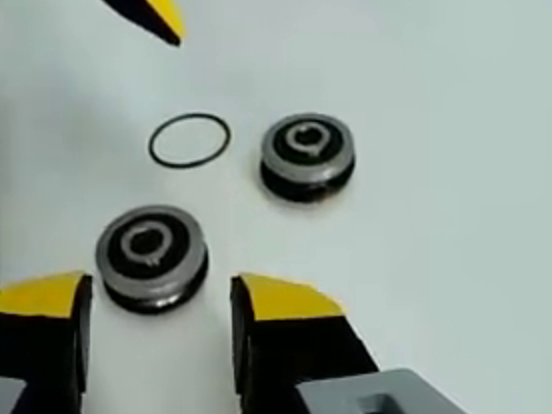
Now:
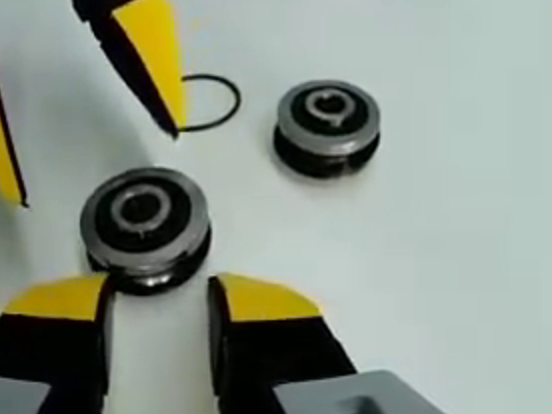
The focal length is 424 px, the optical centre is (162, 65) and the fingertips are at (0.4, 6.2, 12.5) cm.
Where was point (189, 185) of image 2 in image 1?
[186, 218]
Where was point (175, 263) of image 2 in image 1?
[180, 286]
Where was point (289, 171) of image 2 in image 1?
[275, 197]
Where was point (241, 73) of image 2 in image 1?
[229, 108]
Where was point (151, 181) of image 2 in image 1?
[154, 217]
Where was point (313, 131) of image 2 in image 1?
[294, 162]
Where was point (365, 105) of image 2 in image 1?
[339, 133]
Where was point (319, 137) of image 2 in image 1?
[300, 167]
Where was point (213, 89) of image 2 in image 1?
[204, 126]
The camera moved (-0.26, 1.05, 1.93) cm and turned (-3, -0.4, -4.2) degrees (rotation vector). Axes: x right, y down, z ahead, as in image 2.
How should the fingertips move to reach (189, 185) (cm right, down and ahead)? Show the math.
Match in image 1: (186, 218)
Lens distortion: small
Corrected for the turn = (186, 218) rotated by (3, 0.4, 4.2) degrees = (178, 195)
Parallax in x = 178 − 189 = -11 px
Pixels from centre = 178 − 162 = 16 px
Depth = (focal length × move right − pixels from centre × move ahead) ÷ parallax = (424 × (-0.26) − 16 × 1.93) ÷ (-11) = (-110.24 − 30.88) ÷ (-11) = -141.12 ÷ (-11) = 12.8 cm
Right of the camera = (x − centre x) × depth ÷ focal length = (189 − 162) × 12.8 ÷ 424 = 0.8 cm
Down from the camera = (y − centre y) × depth ÷ focal length = (185 − 65) × 12.8 ÷ 424 = 3.6 cm
Offset = (right, down, depth) − fingertips = (0.8, 3.6, 12.8) − (0.4, 6.2, 12.5) = (0.4, -2.6, 0.3) cm
Between the fingers? no
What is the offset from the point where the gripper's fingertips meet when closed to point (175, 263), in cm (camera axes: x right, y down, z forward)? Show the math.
Match in image 1: (180, 286)
Lens distortion: too large to triangulate
Estimated depth ≈ 11.7 cm
Right of the camera ≈ 0.4 cm
Down from the camera ≈ 5.9 cm
Offset = (right, down, depth) − fingertips = (0.4, 5.9, 11.7) − (0.4, 6.2, 12.5) = (0.0, -0.3, -0.8) cm
Between the fingers? yes
